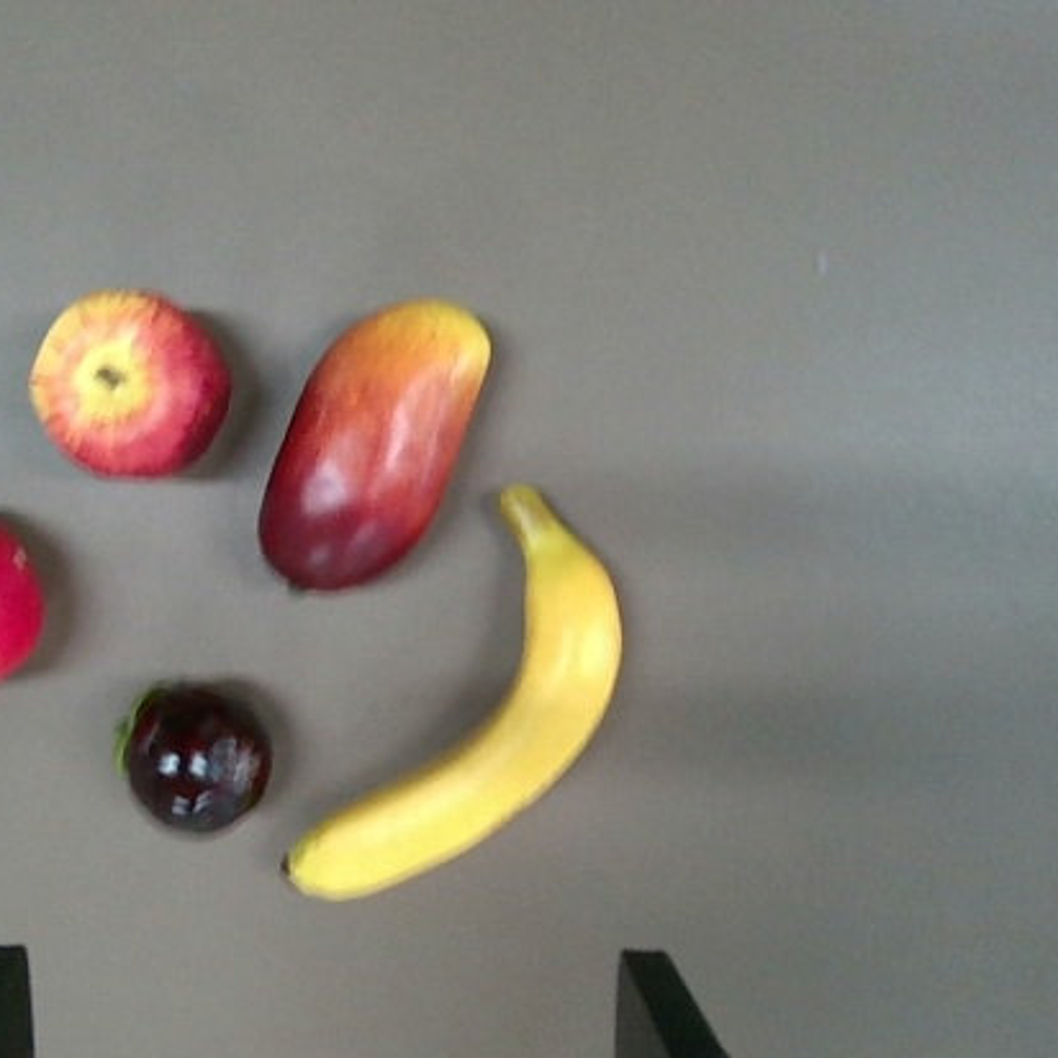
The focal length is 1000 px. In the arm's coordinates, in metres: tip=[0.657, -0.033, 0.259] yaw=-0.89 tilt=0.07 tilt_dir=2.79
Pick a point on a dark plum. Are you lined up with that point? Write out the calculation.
Dark plum: pixel (196, 756)
Going straight down, the gripper lands at: (399, 693)
Offset right in the picture ≈ -0.077 m
Offset up in the picture ≈ -0.015 m
Picture right, in the arm's axes = (cos(yaw), sin(yaw)) = (cos(-0.89), sin(-0.89)) = (0.629, -0.777)
Picture up, in the arm's axes = (-sin(yaw), cos(yaw)) = (0.777, 0.629)
Move = offset right × picture right + offset up × picture up = -0.077 × (0.629, -0.777) + (-0.015) × (0.777, 0.629) = (-0.060, 0.050) m
Target = tip + move = (0.657, -0.033) + (-0.060, 0.050) = (0.597, 0.017) m
Length of the move = √((-0.060)² + 0.050²) = 0.078 m
Lined up (within 0.02 m)? 0.078 ≥ 0.02, so no
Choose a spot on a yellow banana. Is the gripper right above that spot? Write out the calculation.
Yellow banana: pixel (491, 735)
Going straight down, the gripper lands at: (399, 693)
Offset right in the picture ≈ 0.038 m
Offset up in the picture ≈ -0.012 m
Picture right, in the arm's axes = (cos(yaw), sin(yaw)) = (cos(-0.89), sin(-0.89)) = (0.629, -0.777)
Picture up, in the arm's axes = (-sin(yaw), cos(yaw)) = (0.777, 0.629)
Move = offset right × picture right + offset up × picture up = 0.038 × (0.629, -0.777) + (-0.012) × (0.777, 0.629) = (0.015, -0.037) m
Target = tip + move = (0.657, -0.033) + (0.015, -0.037) = (0.672, -0.070) m
Length of the move = √(0.015² + (-0.037)²) = 0.040 m
Lined up (within 0.02 m)? 0.040 ≥ 0.02, so no
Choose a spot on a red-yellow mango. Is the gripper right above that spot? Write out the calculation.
Red-yellow mango: pixel (371, 442)
Going straight down, the gripper lands at: (399, 693)
Offset right in the picture ≈ -0.005 m
Offset up in the picture ≈ 0.103 m
Picture right, in the arm's axes = (cos(yaw), sin(yaw)) = (cos(-0.89), sin(-0.89)) = (0.629, -0.777)
Picture up, in the arm's axes = (-sin(yaw), cos(yaw)) = (0.777, 0.629)
Move = offset right × picture right + offset up × picture up = -0.005 × (0.629, -0.777) + 0.103 × (0.777, 0.629) = (0.077, 0.069) m
Target = tip + move = (0.657, -0.033) + (0.077, 0.069) = (0.734, 0.036) m
Length of the move = √(0.077² + 0.069²) = 0.103 m
Lined up (within 0.02 m)? 0.103 ≥ 0.02, so no
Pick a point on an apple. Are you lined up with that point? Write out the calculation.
Apple: pixel (129, 381)
Going straight down, the gripper lands at: (399, 693)
Offset right in the picture ≈ -0.090 m
Offset up in the picture ≈ 0.127 m
Picture right, in the arm's axes = (cos(yaw), sin(yaw)) = (cos(-0.89), sin(-0.89)) = (0.629, -0.777)
Picture up, in the arm's axes = (-sin(yaw), cos(yaw)) = (0.777, 0.629)
Move = offset right × picture right + offset up × picture up = -0.090 × (0.629, -0.777) + 0.127 × (0.777, 0.629) = (0.042, 0.150) m
Target = tip + move = (0.657, -0.033) + (0.042, 0.150) = (0.699, 0.117) m
Length of the move = √(0.042² + 0.150²) = 0.156 m
Lined up (within 0.02 m)? 0.156 ≥ 0.02, so no
